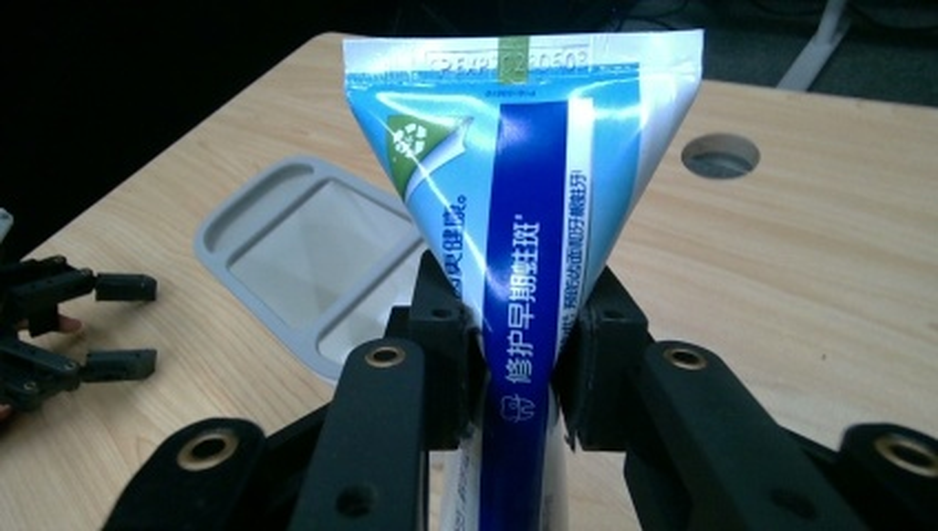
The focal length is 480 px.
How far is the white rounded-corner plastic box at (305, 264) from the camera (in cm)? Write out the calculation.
Real size ≈ 7.7 cm
Edges: (257, 314), (378, 189)
Size in the image = sqrt((378 - 257)^2 + (314 - 189)^2) = 174 px
Depth = focal length * real size / size in the image = 480 * 7.7 / 174 = 21.2 cm
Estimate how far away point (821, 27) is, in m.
1.305
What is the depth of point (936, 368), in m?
0.223
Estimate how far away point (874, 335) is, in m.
0.238
